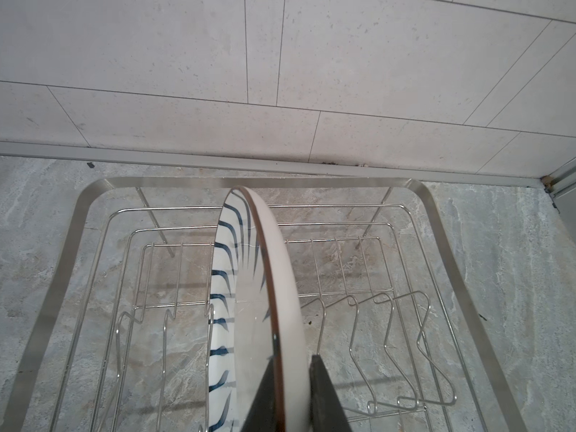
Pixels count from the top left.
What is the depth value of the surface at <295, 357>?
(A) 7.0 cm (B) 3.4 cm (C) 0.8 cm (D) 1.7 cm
A
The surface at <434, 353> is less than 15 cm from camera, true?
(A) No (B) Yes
A
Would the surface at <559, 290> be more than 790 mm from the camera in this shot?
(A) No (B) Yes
A
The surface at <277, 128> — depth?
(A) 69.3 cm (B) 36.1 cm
B
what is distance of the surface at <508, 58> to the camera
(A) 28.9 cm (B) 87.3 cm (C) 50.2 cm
A
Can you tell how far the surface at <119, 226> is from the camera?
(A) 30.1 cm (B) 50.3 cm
A
